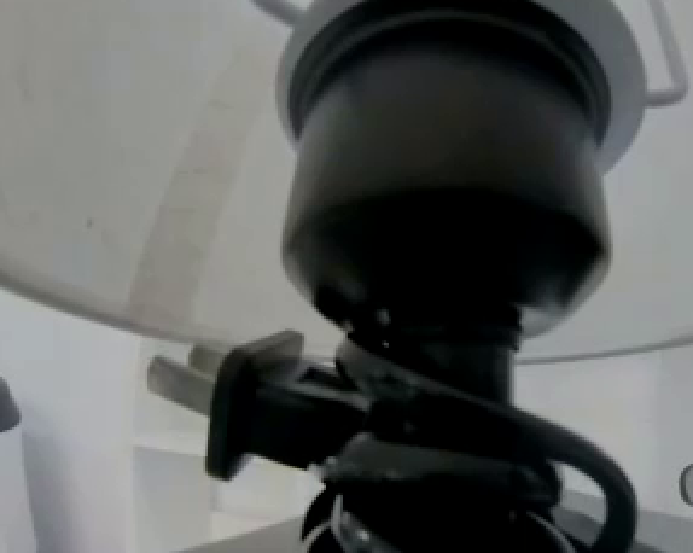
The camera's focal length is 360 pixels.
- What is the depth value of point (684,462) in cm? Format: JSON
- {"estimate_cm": 44.1}
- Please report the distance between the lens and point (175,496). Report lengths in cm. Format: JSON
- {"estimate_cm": 58.5}
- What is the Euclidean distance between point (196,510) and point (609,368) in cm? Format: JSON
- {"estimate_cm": 89.5}
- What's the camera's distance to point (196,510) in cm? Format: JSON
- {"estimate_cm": 63.9}
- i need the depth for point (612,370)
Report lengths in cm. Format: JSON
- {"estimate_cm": 61.5}
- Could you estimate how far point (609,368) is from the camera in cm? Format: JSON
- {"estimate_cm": 61.8}
